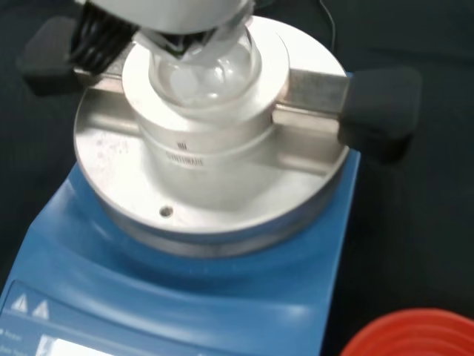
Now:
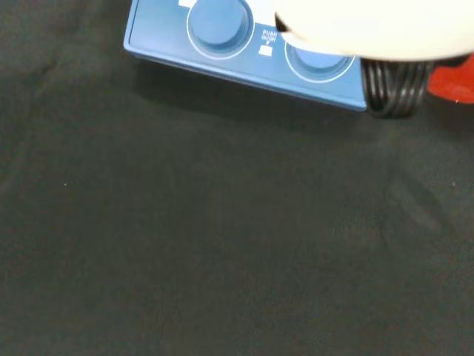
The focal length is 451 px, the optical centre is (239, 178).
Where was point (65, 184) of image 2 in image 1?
out of view
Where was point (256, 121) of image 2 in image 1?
out of view
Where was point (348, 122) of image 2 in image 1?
out of view
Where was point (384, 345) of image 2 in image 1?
out of view
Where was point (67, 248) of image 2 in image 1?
out of view
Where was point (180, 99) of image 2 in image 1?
out of view
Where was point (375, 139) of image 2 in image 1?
out of view
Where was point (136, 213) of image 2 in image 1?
out of view
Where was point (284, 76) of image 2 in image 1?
out of view
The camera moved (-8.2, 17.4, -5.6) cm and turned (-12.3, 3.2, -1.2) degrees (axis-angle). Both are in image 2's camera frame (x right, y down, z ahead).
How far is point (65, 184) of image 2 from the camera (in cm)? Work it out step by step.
Same point in image 1: out of view, so can't triangulate
Depth ≈ 28.1 cm
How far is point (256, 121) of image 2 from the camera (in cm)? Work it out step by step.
Same point in image 1: out of view, so can't triangulate
Depth ≈ 29.2 cm
